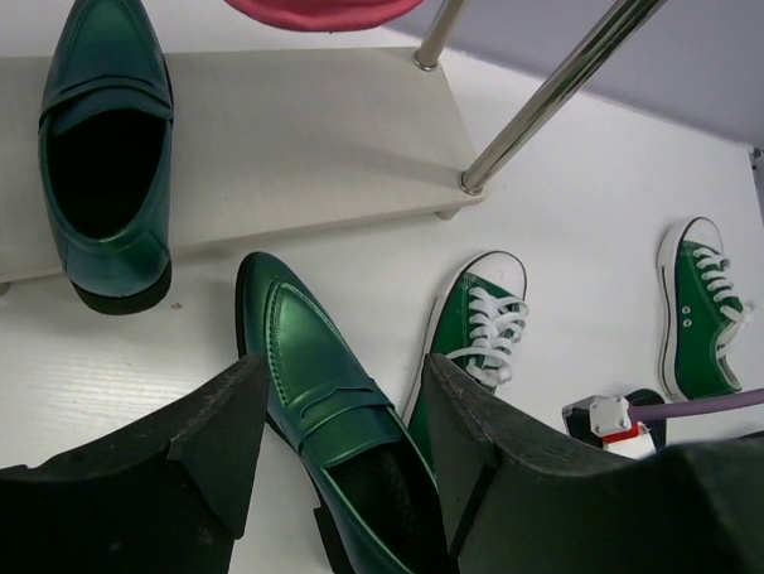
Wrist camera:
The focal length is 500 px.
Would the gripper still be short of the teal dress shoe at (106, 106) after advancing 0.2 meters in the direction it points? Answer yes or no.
yes
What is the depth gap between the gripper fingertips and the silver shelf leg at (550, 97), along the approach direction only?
0.308 meters
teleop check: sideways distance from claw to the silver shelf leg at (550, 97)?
right by 0.161 meters
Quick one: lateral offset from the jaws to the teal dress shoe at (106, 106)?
left by 0.172 meters
